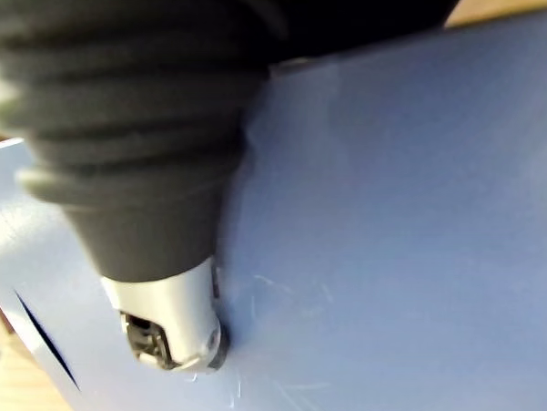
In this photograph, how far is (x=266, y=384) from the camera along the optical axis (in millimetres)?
121

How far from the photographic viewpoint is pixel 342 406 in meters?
0.124

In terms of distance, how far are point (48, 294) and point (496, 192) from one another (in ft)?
0.792

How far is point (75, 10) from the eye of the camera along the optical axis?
94mm

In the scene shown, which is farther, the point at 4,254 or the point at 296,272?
the point at 4,254

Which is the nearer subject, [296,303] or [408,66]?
[408,66]

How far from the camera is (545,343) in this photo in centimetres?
10.1

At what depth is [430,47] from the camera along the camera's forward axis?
0.258 ft

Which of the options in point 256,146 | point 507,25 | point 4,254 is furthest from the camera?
point 4,254

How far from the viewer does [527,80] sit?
0.248ft

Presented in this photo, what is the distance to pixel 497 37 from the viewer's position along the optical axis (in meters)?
0.073

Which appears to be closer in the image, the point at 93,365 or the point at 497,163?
the point at 497,163

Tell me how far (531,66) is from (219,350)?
0.147 meters

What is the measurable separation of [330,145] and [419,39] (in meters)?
0.037

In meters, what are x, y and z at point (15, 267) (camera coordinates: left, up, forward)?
(0.169, -0.041, 0.174)

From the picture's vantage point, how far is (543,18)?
67 mm

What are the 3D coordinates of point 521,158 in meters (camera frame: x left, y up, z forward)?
(-0.076, 0.014, 0.084)

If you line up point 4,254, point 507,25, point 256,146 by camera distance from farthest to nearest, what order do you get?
point 4,254 → point 256,146 → point 507,25

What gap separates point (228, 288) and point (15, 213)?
135 millimetres

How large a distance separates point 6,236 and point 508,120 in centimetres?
25.1

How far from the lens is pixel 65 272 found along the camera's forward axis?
0.513 feet

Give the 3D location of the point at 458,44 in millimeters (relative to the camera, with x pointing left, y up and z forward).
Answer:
(-51, 44, 77)

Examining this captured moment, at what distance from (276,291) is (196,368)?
52 millimetres
